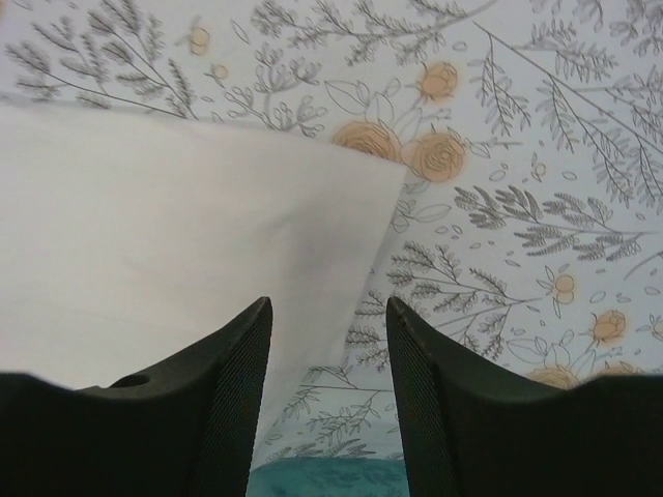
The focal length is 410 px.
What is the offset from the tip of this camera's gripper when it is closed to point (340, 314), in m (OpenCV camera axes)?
(0.006, 0.017, 0.091)

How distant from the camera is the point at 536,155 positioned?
220 millimetres

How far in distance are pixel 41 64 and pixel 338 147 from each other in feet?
0.55

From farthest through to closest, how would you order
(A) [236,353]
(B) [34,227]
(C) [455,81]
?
(B) [34,227] > (C) [455,81] > (A) [236,353]

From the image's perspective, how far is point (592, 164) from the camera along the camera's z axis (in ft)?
0.72

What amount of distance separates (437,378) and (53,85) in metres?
0.25

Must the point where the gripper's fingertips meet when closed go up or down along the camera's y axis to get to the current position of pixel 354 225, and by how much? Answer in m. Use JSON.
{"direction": "up", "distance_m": 0.035}

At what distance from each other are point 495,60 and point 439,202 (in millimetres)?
79

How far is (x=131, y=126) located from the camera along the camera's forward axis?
0.22 metres

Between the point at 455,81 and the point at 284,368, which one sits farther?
the point at 284,368

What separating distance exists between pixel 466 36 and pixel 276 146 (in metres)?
0.12

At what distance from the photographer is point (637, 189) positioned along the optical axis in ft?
0.73

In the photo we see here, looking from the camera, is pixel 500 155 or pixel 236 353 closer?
pixel 236 353

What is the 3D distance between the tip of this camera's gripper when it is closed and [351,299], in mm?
90

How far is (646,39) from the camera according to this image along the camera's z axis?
208mm

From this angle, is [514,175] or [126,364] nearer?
[514,175]

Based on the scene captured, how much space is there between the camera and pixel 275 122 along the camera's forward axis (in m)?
0.22

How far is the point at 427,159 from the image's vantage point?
8.74 inches

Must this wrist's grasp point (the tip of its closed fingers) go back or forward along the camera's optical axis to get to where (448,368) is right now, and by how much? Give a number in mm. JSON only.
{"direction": "back", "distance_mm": 67}

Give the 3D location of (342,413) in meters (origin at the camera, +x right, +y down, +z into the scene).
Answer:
(0.006, 0.100, 0.252)

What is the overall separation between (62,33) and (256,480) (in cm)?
28.6

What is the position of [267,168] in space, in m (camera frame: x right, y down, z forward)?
(-0.035, -0.047, 0.225)

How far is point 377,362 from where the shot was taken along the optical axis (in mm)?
245

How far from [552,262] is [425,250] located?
2.89 inches

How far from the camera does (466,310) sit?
0.779ft

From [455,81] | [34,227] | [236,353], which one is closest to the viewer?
[236,353]

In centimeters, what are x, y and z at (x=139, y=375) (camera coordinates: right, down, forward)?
(-3.7, 2.4, 7.8)
